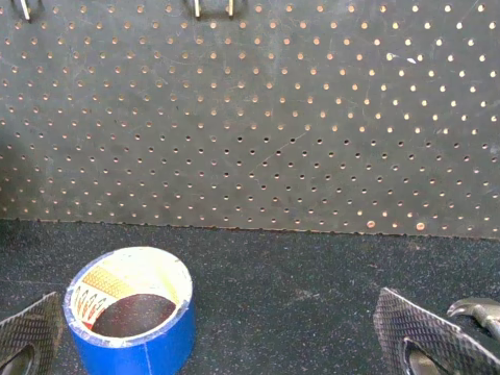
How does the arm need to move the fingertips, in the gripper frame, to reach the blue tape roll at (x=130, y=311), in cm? You'd move 7.7cm to the left, 15.1cm down and 12.9cm forward.
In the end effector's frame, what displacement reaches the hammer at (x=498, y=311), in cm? 21.5cm to the right, 13.4cm down and 11.8cm forward, relative to the hand.
